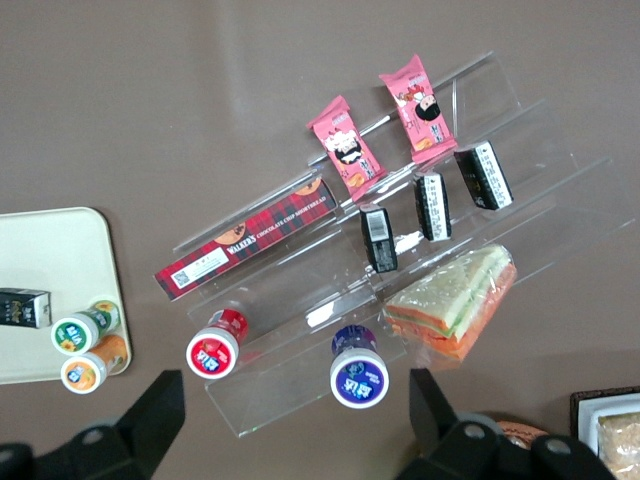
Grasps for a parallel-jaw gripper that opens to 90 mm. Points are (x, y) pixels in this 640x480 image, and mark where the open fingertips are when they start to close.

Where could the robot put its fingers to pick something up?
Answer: [[406, 209], [449, 199]]

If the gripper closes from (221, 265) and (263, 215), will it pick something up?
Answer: No

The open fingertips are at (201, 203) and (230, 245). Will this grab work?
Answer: No

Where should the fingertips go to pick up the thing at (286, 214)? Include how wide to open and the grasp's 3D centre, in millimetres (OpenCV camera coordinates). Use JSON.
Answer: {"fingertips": [[235, 215], [261, 258]], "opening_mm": 64, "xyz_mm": [-96, -5, 491]}

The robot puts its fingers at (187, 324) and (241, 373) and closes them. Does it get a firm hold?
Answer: Yes

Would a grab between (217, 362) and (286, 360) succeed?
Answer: No

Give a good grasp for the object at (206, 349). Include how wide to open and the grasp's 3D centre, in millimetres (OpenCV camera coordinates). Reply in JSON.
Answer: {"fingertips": [[191, 327], [248, 361]], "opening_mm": 79, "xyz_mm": [-123, 123, 453]}

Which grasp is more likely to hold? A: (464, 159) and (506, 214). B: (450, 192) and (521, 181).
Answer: B

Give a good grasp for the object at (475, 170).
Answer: [[453, 181], [504, 159]]

